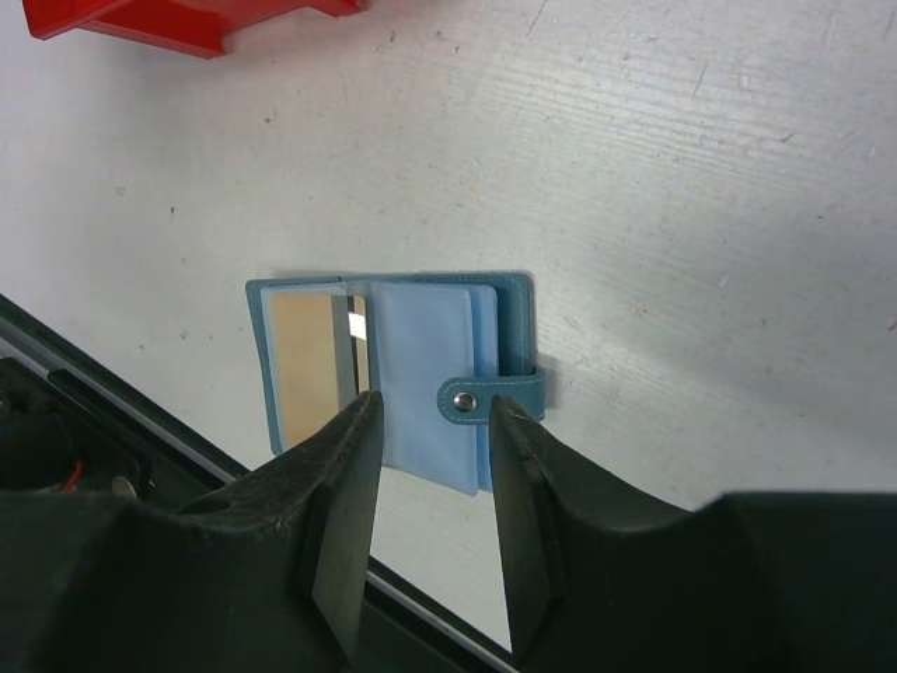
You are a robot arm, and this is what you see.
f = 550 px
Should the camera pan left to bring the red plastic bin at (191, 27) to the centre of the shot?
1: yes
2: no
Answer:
1
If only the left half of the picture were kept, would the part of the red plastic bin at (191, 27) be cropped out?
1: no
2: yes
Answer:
1
